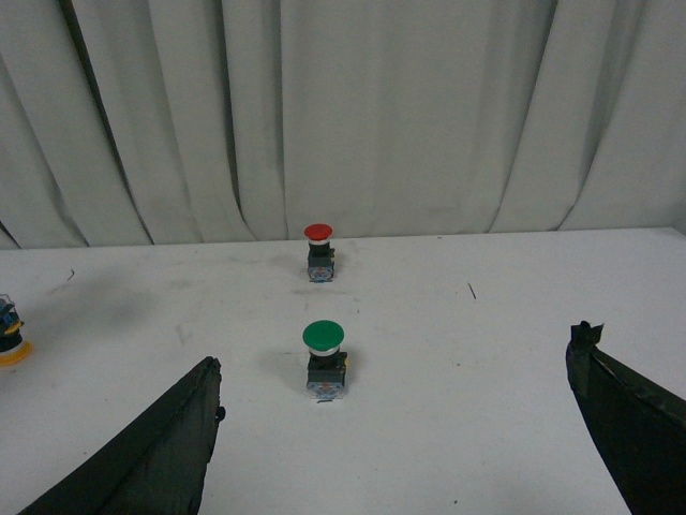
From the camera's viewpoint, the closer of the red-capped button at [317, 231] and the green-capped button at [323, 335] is the green-capped button.
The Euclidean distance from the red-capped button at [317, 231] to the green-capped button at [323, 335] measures 219 mm.
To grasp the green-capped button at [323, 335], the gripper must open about 37 mm.
